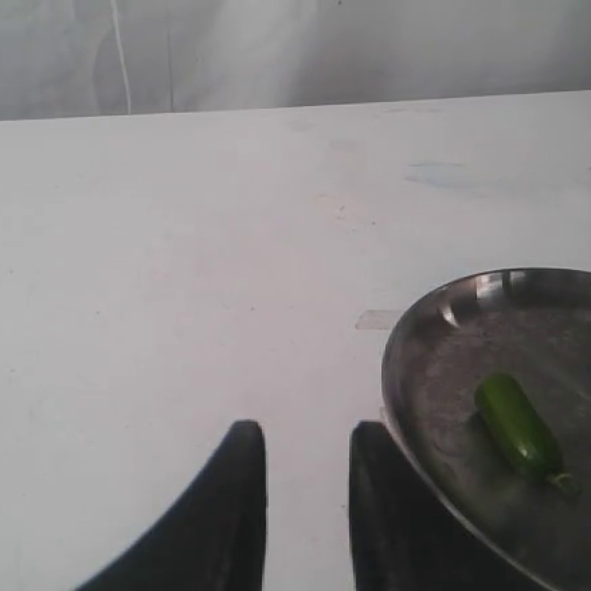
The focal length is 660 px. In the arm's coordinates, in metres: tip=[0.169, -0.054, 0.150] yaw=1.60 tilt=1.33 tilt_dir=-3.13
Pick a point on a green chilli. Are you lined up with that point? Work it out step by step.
Green chilli: at (517, 427)
Spot straight below the gripper: below the image
Offset right in the image ≈ 0.113 m
Offset up in the image ≈ 0.143 m
Image right, in the arm's axes = (cos(yaw), sin(yaw)) = (cos(1.60), sin(1.60)) = (-0.029, 1.000)
Image up, in the arm's axes = (-sin(yaw), cos(yaw)) = (-1.000, -0.029)
Move = offset right · image right + offset up · image up = 0.113 · (-0.029, 1.000) + 0.143 · (-1.000, -0.029) = (-0.146, 0.109) m
Target = tip + move = (0.169, -0.054) + (-0.146, 0.109) = (0.023, 0.055) m
Distance to move = √((-0.146)² + 0.109²) = 0.182 m
Lined up (within 0.02 m)? 0.182 ≥ 0.02, so no
